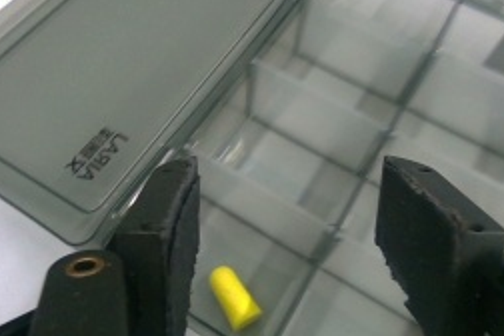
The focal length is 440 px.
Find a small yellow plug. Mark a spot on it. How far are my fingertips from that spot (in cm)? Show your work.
Where the fingertips would meet: at (289, 193), depth ≈ 11.4 cm
Small yellow plug: at (239, 305), depth ≈ 16.5 cm
Forward = object depth - fingertip depth = 16.5 - 11.4 = 5.1 cm
Right of the fingertips ≈ -1.5 cm
Down from the fingertips ≈ 4.6 cm
Distance = sqrt(forward^2 + right^2 + down^2) = sqrt(5.1^2 + (-1.5)^2 + 4.6^2) = 7.0 cm
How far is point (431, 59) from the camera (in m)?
0.19
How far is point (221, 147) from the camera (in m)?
0.21
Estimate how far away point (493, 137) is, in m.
0.21
